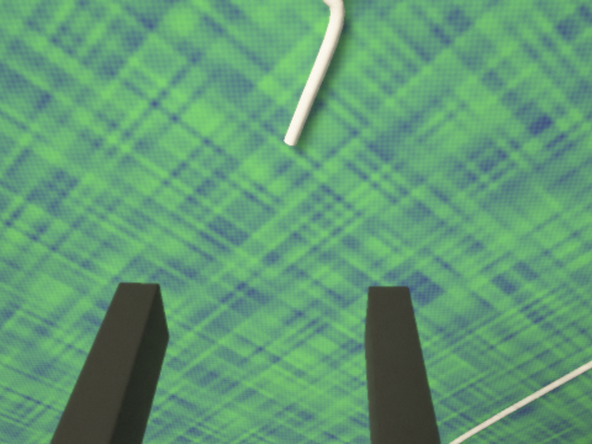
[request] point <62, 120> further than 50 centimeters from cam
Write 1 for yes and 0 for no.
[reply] 0
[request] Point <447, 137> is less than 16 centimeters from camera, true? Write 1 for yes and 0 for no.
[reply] 0
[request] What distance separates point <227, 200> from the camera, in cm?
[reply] Around 25.6 centimeters.
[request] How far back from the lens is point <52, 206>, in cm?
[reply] I'd estimate 26.0 centimeters.
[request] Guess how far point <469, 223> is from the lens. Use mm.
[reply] About 263 millimeters from the camera.
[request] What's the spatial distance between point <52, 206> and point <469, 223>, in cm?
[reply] roughly 16.7 centimeters
